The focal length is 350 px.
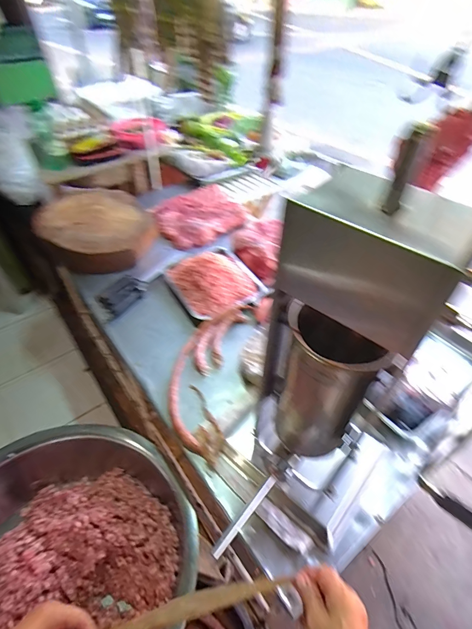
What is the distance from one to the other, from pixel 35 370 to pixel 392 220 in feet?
5.755

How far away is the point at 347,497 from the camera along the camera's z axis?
0.713 metres

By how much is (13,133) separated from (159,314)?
1034 millimetres

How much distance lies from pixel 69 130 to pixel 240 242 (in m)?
0.896

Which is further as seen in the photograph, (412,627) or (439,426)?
(412,627)

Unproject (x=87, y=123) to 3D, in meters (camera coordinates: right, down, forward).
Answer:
(-0.653, -0.841, 1.525)

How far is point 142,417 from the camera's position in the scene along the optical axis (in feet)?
4.557

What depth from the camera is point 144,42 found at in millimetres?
1147

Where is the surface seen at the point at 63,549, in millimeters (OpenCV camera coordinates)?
(-388, 530, 780)

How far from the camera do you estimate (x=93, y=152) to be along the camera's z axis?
1429 mm

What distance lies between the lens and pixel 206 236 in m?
1.362

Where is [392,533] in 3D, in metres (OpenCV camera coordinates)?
(0.572, 0.797, 1.265)

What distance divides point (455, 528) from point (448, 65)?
1.424 meters

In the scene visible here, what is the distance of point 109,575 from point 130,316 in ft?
2.146

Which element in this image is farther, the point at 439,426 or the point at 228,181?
the point at 228,181

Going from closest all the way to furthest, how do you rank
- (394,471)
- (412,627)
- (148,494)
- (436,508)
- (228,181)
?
(394,471), (148,494), (412,627), (436,508), (228,181)

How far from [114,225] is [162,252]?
19.2 centimetres

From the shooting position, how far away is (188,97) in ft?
6.445

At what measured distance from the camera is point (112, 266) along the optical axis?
1.320m

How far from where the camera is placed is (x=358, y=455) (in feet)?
2.491

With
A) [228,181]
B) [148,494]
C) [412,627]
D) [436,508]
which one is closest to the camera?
[148,494]

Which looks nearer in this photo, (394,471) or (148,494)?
(394,471)

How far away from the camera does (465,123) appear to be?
0.552 meters
